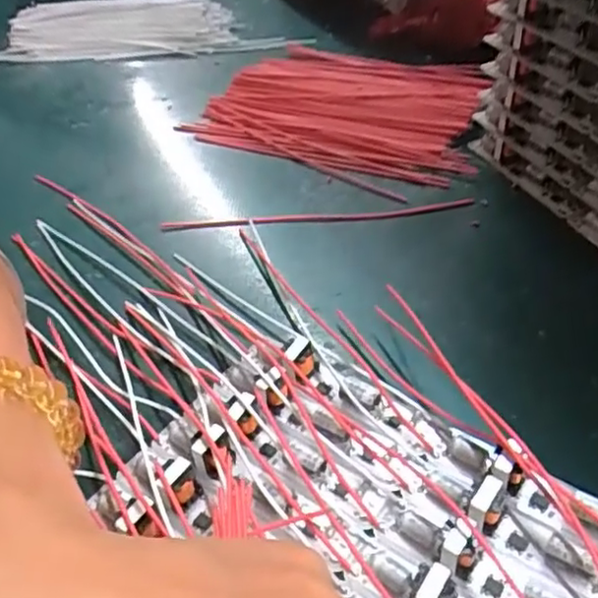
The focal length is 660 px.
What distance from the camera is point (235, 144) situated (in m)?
0.37

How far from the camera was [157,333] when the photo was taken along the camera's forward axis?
0.25 metres

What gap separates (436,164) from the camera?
0.33 meters

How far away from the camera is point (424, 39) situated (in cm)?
42.7

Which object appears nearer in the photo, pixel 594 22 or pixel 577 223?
pixel 594 22

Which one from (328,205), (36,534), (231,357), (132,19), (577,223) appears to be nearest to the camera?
(36,534)

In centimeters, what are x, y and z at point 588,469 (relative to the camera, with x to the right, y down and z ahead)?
(8.6, 5.1, 19.7)

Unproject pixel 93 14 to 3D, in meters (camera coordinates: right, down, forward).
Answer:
(-0.163, -0.226, 0.525)

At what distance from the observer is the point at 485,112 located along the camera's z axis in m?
0.33

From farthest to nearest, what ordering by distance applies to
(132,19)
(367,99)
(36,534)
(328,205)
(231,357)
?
(132,19), (367,99), (328,205), (231,357), (36,534)

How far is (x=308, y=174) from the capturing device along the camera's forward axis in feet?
1.10

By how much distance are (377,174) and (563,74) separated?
9.7cm

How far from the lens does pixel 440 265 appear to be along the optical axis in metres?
0.28

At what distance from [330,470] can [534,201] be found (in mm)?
167

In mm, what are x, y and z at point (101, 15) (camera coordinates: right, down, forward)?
(-155, -222, 518)

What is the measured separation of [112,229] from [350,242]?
0.371 feet

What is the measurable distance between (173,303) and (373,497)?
0.11 metres

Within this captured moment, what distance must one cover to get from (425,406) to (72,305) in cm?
15.1

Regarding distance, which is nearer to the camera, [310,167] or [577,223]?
[577,223]

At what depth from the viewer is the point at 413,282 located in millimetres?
269

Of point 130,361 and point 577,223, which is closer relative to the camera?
point 130,361

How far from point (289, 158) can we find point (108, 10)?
0.27m

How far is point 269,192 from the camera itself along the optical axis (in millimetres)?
354
